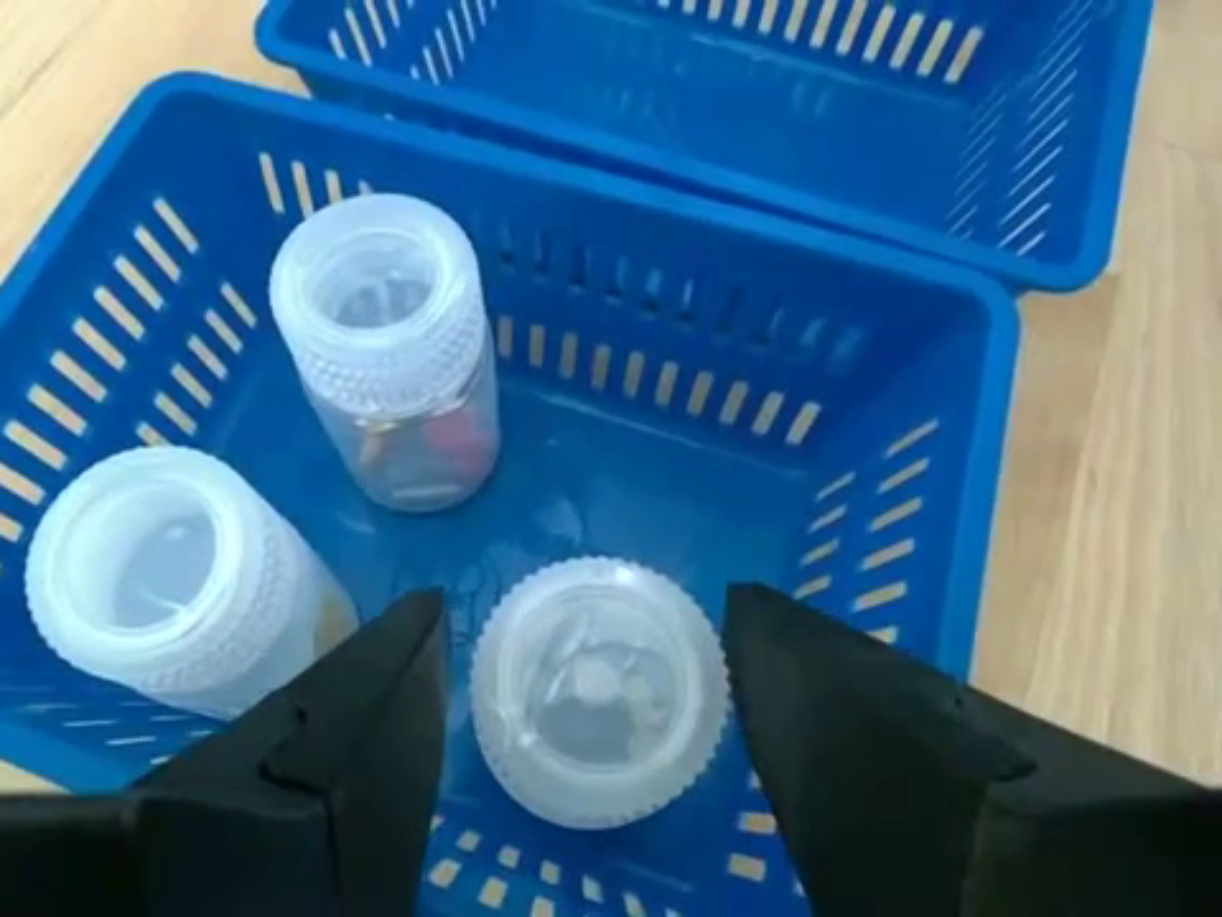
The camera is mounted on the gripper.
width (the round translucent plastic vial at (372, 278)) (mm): 29
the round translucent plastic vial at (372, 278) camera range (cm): 12.6
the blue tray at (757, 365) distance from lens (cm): 15.6
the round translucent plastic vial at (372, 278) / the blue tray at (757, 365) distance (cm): 7.5
